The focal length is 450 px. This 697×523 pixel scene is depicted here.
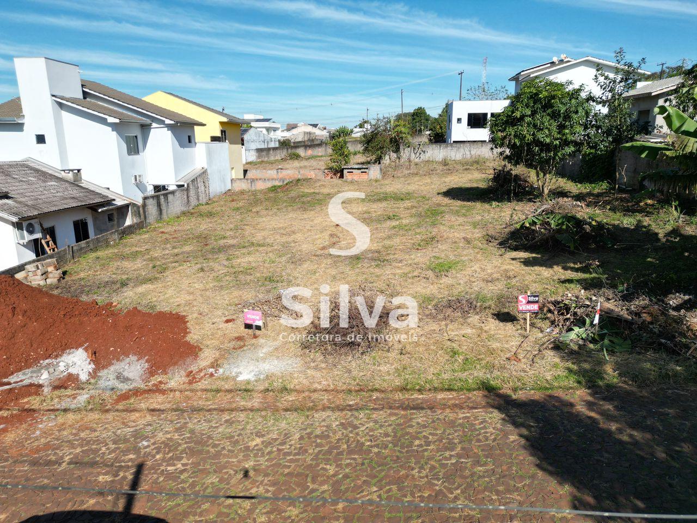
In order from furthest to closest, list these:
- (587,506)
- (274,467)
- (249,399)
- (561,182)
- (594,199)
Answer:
1. (561,182)
2. (594,199)
3. (249,399)
4. (274,467)
5. (587,506)

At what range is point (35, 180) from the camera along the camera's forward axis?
55.3 feet

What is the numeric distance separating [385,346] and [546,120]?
12127mm

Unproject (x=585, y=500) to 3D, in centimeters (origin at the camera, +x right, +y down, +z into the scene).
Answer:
(237, 240, 447)

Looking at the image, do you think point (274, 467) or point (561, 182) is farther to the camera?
point (561, 182)

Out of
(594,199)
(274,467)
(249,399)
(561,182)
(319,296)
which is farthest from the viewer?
(561,182)

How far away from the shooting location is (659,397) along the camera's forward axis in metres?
6.13

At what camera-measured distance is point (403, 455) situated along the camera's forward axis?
5.38 m

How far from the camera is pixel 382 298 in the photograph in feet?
32.6

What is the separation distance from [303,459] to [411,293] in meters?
5.56

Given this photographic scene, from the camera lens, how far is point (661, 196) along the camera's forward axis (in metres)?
15.3

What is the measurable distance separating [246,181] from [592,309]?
2229 cm

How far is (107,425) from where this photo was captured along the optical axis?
249 inches

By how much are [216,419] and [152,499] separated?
154cm

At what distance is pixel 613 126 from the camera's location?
60.2ft

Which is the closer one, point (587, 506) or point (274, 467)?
point (587, 506)

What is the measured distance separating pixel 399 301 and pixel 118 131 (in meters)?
16.9

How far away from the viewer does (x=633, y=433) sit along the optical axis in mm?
5438

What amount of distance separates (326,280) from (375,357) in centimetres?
388

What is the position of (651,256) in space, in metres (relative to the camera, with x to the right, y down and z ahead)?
(7.52, -0.11, 11.05)

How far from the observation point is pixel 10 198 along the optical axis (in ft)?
47.7

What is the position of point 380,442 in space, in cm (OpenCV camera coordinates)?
(41, 229, 564)
